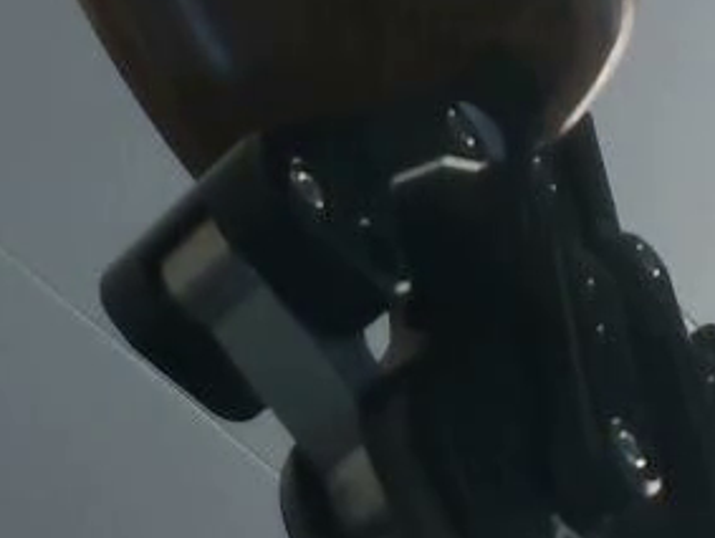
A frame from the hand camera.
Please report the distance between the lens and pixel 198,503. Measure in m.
Around 1.48 m.
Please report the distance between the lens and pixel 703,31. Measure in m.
Around 1.26 m.
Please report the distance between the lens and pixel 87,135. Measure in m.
Around 1.31 m.
